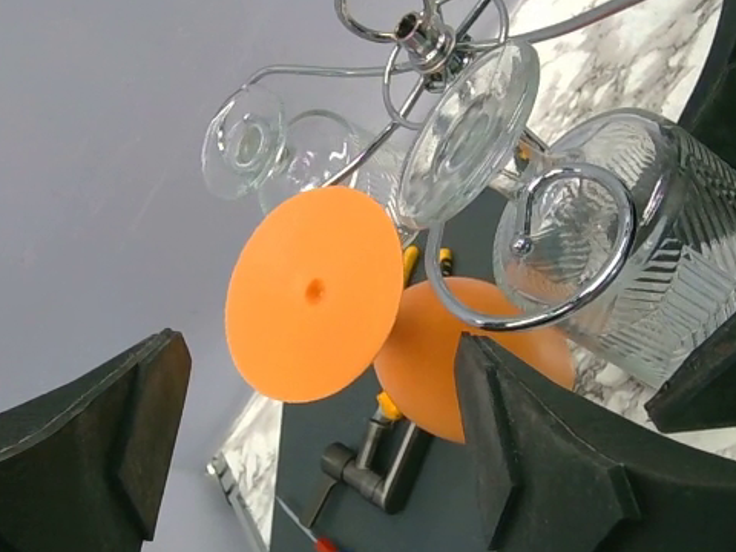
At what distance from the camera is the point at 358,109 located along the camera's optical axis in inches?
25.97

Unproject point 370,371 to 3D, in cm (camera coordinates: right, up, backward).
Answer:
(0.2, -9.1, -57.2)

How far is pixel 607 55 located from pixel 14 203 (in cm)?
56.6

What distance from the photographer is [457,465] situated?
0.480 metres

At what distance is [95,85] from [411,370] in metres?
0.427

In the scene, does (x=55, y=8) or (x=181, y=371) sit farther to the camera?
(x=55, y=8)

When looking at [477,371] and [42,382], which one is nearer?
[477,371]

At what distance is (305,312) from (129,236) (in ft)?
1.511

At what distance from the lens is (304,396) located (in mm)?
188

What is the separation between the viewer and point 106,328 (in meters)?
0.635

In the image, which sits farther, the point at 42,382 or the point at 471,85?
the point at 42,382

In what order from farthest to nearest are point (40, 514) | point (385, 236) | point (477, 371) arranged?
point (385, 236)
point (477, 371)
point (40, 514)

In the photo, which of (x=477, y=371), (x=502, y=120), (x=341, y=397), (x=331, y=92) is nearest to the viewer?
(x=477, y=371)

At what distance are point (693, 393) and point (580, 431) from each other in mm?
99

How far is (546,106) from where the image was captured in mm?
600

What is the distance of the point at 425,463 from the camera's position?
501 mm

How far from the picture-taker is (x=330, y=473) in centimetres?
53.6

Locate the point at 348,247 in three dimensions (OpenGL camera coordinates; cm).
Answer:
(-0.6, 0.9, -19.7)

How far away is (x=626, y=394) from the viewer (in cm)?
45.4

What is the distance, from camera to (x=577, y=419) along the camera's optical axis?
91mm

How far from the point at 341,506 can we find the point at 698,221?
0.461 m

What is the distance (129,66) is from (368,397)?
37.0cm

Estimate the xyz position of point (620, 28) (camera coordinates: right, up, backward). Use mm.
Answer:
(238, 234, -571)
